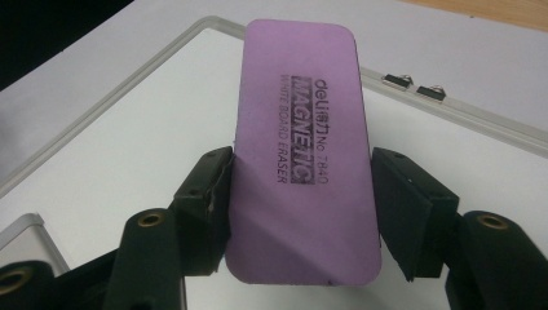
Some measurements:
Prompt: What distance separates the purple eraser from the camera? Measure in cm. Answer in a sentence.
Response: Along the camera's viewing axis, the purple eraser is 8.5 cm out.

Prompt: Can I get the width of the purple eraser? Measure in cm. Answer in a sentence.
Response: The span of the purple eraser from edge to edge is 4.6 cm.

